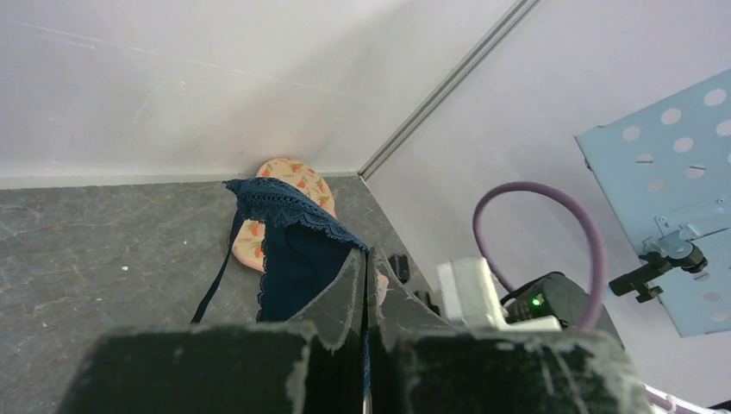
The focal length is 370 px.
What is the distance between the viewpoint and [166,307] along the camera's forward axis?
53.5 cm

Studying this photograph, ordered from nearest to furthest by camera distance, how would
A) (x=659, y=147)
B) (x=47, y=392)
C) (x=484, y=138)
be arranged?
(x=47, y=392) → (x=659, y=147) → (x=484, y=138)

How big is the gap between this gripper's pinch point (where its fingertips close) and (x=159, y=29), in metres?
0.477

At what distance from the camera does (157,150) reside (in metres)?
0.623

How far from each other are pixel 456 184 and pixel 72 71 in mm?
764

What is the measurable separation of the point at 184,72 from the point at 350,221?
49.9 cm

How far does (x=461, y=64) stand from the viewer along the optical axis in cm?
89.3

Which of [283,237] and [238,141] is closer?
[283,237]

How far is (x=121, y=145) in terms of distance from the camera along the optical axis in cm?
57.7

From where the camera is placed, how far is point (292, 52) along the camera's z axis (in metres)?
0.603

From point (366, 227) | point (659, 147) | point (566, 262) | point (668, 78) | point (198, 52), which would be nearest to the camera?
point (659, 147)

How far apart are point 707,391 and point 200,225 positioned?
0.943m

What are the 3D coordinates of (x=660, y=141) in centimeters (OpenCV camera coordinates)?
(37.1, -8.5, 47.3)

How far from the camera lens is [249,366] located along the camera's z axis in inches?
1.24

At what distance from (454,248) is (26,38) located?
2.794 ft

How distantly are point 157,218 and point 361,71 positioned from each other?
1.496ft

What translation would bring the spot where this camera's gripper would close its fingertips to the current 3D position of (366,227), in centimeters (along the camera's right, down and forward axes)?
(-1.0, 2.9, 79.3)

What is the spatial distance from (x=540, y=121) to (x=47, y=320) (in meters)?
0.898

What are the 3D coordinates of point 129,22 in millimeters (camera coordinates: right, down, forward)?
(-287, -220, 438)

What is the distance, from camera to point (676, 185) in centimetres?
49.3

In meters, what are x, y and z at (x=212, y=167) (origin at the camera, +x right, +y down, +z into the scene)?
(-0.312, -0.079, 0.729)

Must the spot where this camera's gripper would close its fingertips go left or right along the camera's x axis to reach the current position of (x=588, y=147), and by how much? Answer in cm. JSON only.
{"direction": "right", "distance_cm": 29.6}

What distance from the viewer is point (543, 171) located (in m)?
0.808

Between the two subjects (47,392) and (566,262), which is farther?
(566,262)

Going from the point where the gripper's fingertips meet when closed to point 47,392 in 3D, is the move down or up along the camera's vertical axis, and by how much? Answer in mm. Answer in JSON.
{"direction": "down", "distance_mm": 184}

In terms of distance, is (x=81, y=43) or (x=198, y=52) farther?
(x=198, y=52)

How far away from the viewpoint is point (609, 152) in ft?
1.627
